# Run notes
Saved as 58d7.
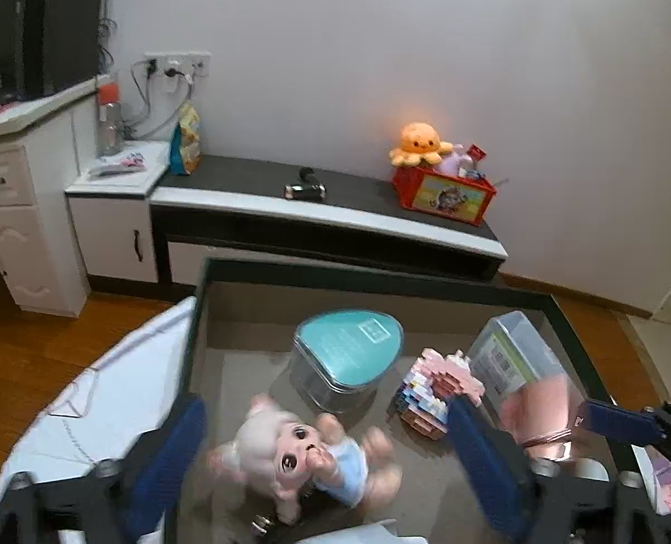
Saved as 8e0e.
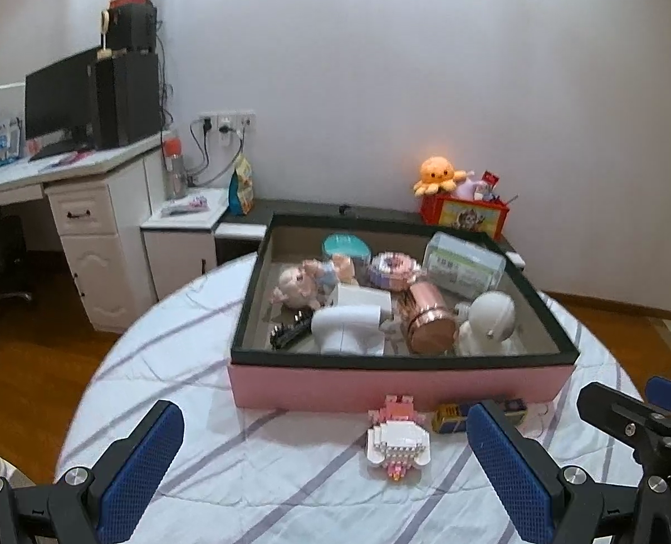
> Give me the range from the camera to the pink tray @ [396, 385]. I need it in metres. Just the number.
0.223
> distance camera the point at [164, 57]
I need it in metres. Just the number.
1.137
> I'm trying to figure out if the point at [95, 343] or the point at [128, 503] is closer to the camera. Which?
point at [128, 503]
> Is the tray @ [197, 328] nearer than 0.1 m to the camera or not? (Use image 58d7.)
No.
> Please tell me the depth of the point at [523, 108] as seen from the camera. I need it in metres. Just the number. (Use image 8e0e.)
1.237
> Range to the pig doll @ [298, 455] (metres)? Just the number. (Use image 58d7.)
0.124
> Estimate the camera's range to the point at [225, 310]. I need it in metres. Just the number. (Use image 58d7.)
0.213
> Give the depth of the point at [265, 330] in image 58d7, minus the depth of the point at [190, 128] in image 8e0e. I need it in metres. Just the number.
-1.084
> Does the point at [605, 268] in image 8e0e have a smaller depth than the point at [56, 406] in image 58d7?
No.
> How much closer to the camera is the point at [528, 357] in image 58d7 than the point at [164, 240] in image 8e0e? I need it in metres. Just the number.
0.982
